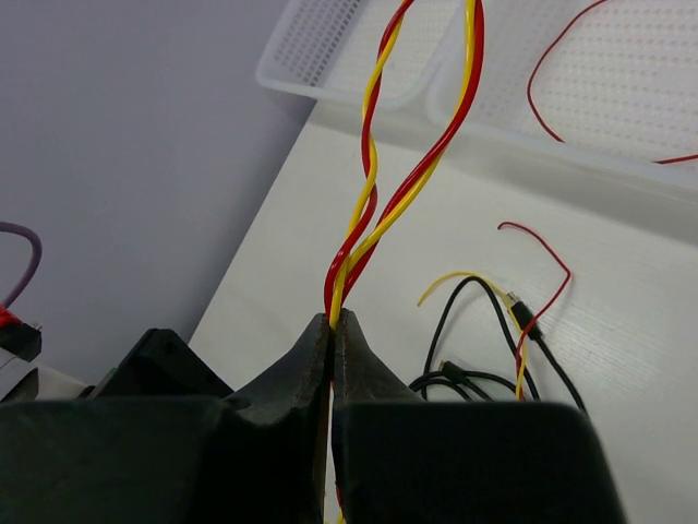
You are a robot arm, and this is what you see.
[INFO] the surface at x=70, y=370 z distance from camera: 67.9 centimeters
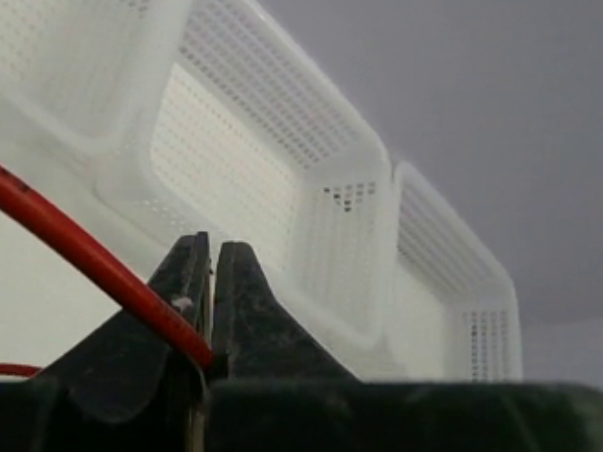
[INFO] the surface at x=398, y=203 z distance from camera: 84.2 centimeters
